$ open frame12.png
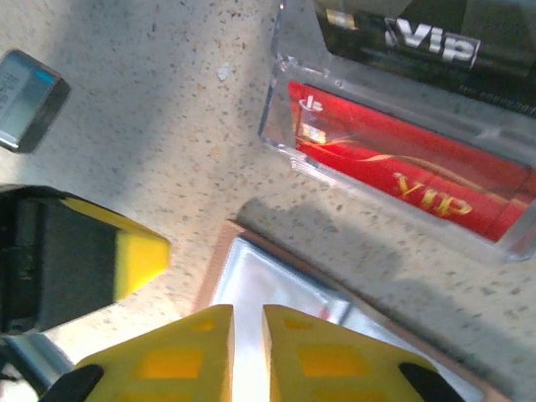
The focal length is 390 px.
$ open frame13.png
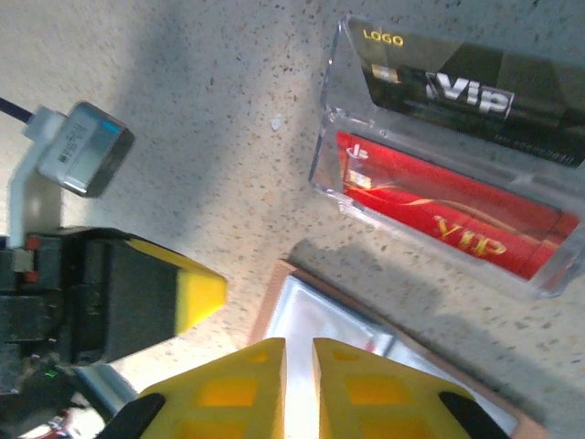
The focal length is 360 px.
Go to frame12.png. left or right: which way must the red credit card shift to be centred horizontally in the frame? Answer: Left.
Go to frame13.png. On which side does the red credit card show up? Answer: Right.
